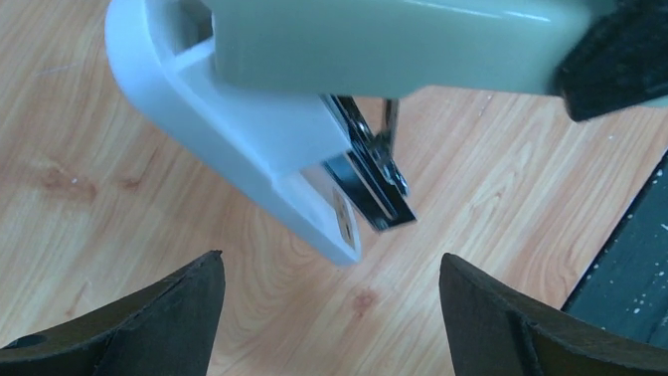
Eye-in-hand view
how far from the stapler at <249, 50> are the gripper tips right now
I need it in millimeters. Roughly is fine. 97 mm
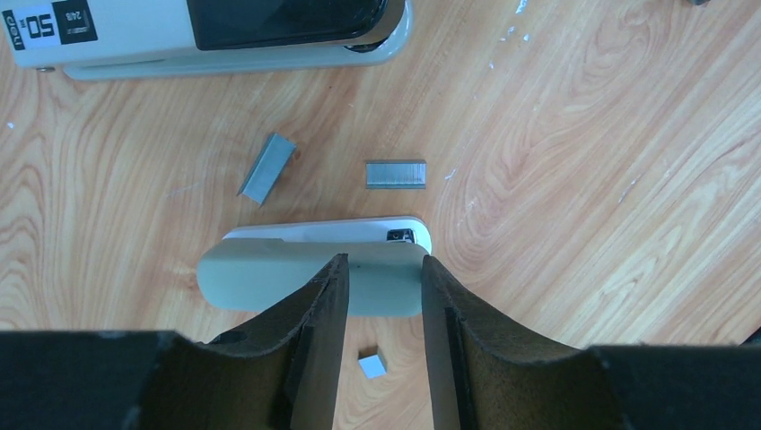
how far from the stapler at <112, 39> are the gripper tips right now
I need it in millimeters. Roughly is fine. 123 mm
